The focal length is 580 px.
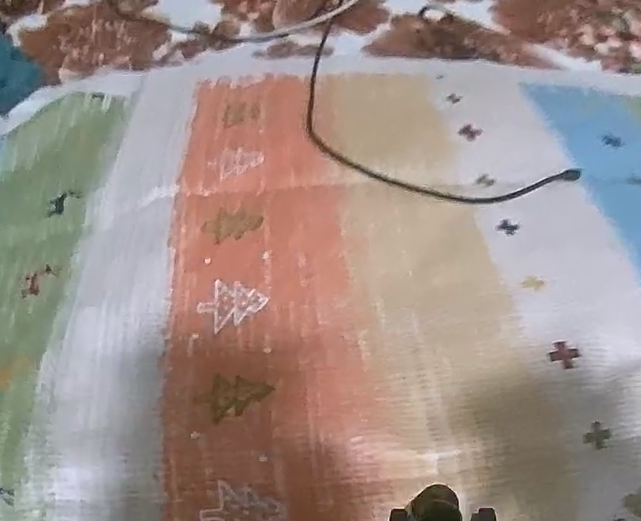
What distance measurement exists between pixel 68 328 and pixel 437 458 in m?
0.231

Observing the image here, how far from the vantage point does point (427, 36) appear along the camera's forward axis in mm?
614

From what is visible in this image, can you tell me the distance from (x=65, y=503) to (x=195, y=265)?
16.7cm

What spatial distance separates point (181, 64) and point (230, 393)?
0.396 meters

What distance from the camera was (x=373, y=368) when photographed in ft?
1.016

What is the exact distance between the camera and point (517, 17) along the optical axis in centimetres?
65.0

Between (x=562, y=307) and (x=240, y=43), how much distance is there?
0.441 metres

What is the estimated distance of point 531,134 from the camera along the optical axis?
477 millimetres

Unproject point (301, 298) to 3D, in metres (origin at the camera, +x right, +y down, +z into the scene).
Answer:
(-0.011, 0.023, 0.345)

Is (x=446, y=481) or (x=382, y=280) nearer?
(x=446, y=481)

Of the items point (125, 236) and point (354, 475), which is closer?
point (354, 475)

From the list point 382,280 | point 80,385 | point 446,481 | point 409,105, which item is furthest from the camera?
point 409,105

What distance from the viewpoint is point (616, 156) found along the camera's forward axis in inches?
18.26

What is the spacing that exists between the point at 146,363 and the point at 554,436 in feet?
0.748

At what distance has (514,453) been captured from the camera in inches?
10.60

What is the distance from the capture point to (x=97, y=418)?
286mm

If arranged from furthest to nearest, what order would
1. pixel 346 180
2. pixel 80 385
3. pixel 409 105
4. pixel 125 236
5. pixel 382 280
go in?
pixel 409 105, pixel 346 180, pixel 125 236, pixel 382 280, pixel 80 385

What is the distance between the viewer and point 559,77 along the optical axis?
56.8 centimetres

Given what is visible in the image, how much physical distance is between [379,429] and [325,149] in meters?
0.241

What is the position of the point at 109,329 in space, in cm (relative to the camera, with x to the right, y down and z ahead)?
(-12.7, 3.6, 32.9)

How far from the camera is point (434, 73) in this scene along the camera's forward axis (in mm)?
551

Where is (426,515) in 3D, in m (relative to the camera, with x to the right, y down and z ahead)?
(0.022, 0.054, 0.113)

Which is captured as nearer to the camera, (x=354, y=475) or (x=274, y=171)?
(x=354, y=475)
